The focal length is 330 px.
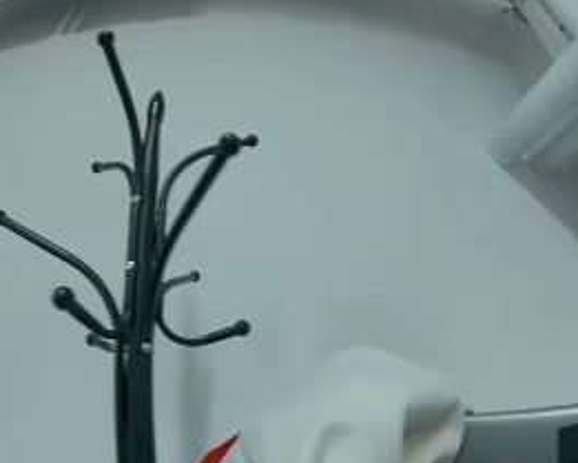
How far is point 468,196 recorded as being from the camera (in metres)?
1.031

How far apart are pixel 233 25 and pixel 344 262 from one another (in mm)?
1041

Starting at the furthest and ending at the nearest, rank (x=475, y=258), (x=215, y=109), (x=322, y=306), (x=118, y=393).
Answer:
(x=215, y=109), (x=475, y=258), (x=322, y=306), (x=118, y=393)

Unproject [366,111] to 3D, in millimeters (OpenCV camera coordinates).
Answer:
(253, -404, 1127)

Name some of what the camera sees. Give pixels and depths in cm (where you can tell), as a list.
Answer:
- white garment (346, 428)
- black coat stand (145, 344): 34.4 cm

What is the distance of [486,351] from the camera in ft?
2.629

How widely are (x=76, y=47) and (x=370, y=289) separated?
1.394 metres

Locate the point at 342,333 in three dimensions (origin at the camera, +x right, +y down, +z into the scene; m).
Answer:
(0.131, 0.242, 0.776)

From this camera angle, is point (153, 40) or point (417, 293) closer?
point (417, 293)

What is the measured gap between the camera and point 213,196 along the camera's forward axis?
0.908 m

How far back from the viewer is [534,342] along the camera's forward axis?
83.4 cm

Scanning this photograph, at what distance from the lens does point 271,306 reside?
0.786 m

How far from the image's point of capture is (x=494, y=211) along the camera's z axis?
102.3cm

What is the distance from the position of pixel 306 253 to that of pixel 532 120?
0.844 m

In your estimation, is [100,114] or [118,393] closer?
[118,393]

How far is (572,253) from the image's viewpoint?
101.0 centimetres

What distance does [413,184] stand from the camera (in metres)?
1.013

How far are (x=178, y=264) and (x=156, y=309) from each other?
447 millimetres
